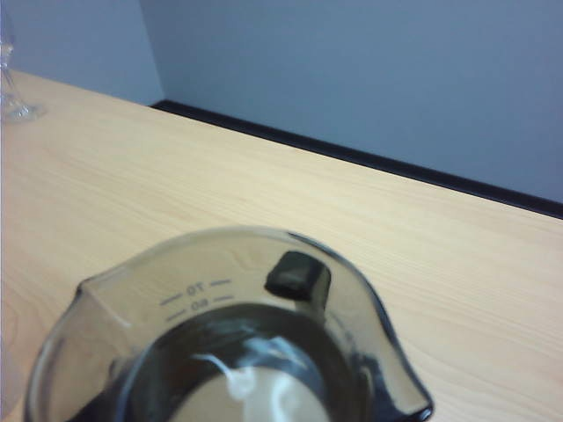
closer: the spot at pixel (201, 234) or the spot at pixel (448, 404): the spot at pixel (448, 404)
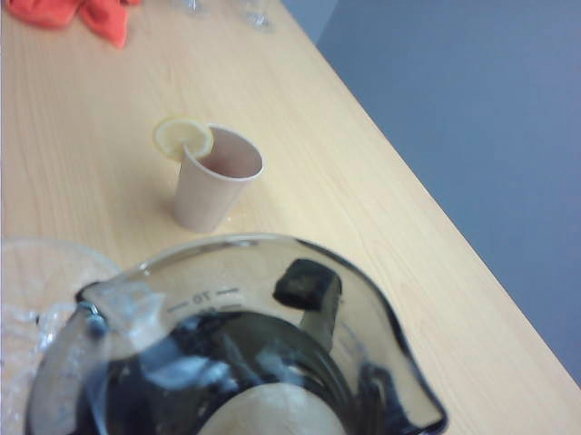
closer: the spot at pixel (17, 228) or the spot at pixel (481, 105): the spot at pixel (17, 228)
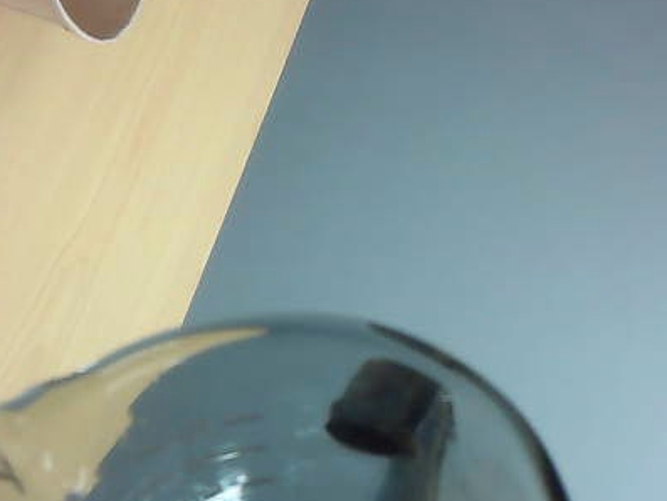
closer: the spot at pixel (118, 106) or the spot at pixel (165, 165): the spot at pixel (118, 106)
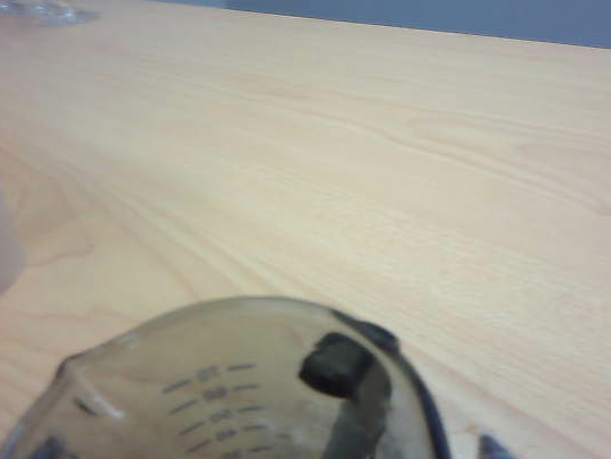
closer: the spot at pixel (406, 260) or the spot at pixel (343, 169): the spot at pixel (406, 260)
